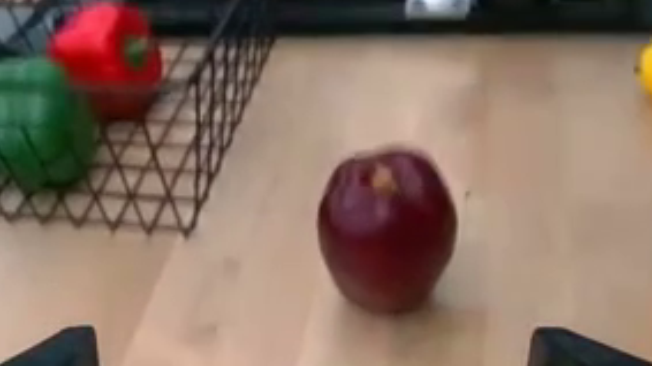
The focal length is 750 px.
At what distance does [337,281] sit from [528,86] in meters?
0.248

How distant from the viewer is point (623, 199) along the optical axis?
1.516 feet

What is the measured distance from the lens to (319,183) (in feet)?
1.622

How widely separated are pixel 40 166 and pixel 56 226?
0.041 metres

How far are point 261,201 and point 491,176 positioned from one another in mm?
147

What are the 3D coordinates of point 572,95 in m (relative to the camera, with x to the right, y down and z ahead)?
(0.170, -0.060, 0.547)

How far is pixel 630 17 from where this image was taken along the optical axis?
0.591 m

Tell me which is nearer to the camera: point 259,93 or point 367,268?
point 367,268

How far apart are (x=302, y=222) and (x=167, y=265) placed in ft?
0.289

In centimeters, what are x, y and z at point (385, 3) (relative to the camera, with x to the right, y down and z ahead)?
(4.8, -14.9, 64.6)

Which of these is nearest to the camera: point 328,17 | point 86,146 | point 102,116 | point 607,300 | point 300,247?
point 607,300

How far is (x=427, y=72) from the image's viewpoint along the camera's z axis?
0.583 metres

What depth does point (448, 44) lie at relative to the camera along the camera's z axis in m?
0.612

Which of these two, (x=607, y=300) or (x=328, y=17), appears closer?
(x=607, y=300)

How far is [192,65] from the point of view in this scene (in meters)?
0.623

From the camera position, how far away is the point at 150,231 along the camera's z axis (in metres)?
0.469

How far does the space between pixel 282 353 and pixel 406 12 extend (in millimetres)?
335

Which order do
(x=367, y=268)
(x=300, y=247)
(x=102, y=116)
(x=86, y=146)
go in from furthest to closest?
(x=102, y=116), (x=86, y=146), (x=300, y=247), (x=367, y=268)

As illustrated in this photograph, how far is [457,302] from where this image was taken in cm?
40.8

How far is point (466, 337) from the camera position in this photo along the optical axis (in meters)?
0.390

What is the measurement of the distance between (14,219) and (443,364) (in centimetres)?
29.8

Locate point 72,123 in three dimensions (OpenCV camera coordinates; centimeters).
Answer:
(-16.9, -4.0, 48.6)

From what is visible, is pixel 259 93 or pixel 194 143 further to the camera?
pixel 259 93
